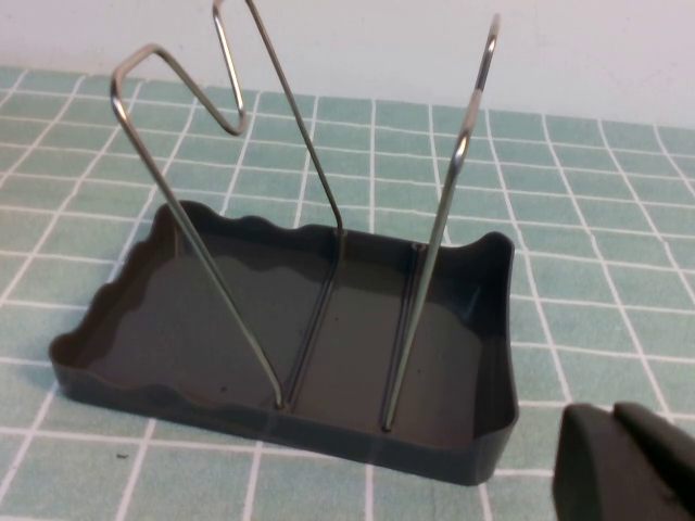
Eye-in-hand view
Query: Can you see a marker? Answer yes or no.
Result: no
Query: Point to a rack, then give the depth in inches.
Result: (216,337), 13.8 inches
